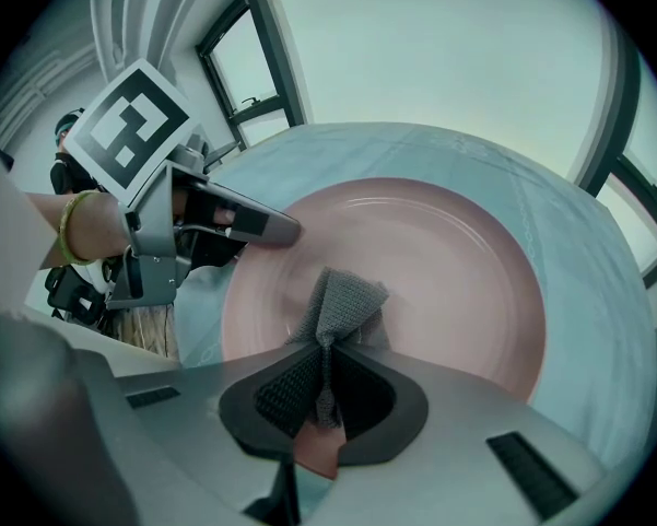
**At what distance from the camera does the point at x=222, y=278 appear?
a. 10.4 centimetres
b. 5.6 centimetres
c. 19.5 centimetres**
c.

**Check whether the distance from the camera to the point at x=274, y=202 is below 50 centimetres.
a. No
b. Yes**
b.

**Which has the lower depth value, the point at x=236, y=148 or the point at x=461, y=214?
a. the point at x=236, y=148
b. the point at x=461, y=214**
b.

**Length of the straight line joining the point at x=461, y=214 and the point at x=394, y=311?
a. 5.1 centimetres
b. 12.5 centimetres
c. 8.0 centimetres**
b.

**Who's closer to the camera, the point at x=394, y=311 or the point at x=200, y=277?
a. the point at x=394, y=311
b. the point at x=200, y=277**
a.

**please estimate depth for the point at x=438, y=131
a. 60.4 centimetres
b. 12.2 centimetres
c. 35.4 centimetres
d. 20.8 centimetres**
c.

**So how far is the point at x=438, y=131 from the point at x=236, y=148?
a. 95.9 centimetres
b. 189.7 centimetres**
b.

